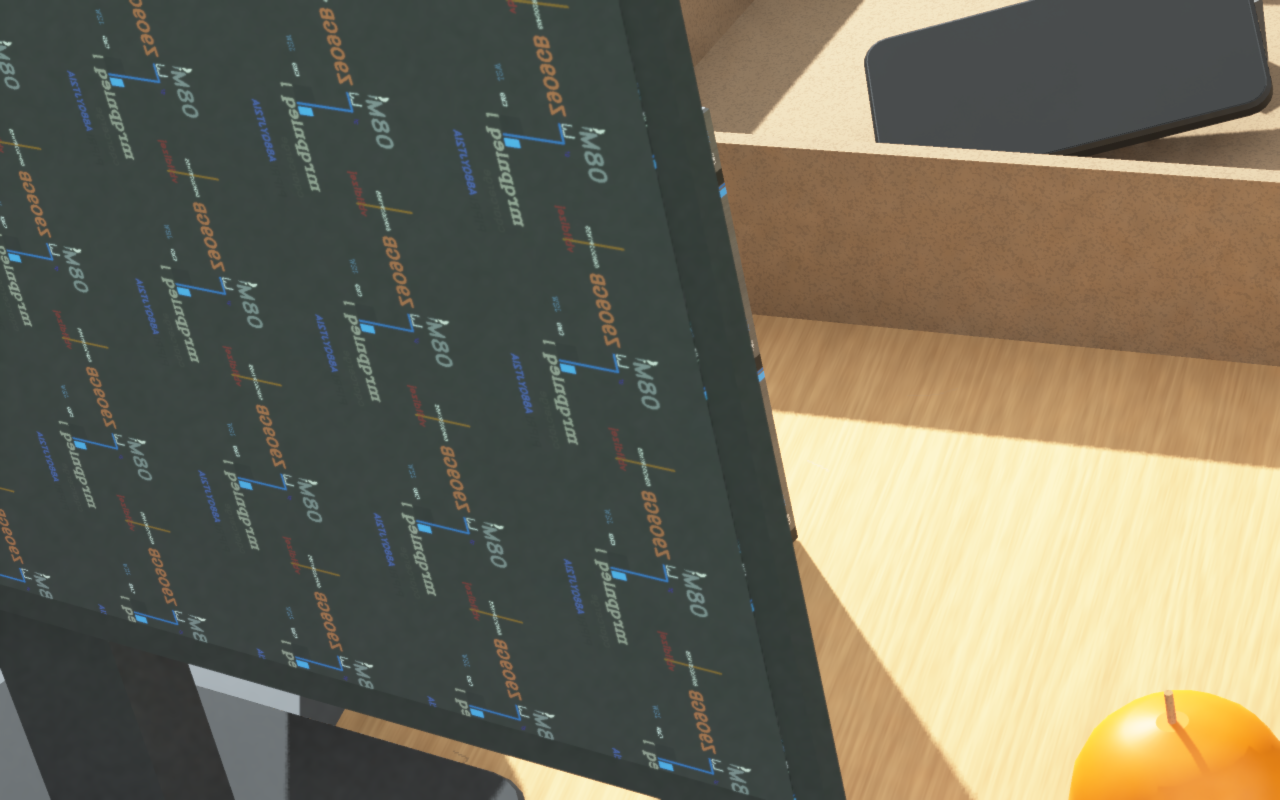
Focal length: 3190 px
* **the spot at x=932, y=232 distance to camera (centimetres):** 115
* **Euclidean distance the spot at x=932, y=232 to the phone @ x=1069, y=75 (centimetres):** 13
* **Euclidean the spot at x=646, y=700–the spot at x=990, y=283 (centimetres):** 41
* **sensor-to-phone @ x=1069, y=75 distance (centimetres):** 124
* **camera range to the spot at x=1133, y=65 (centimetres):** 124
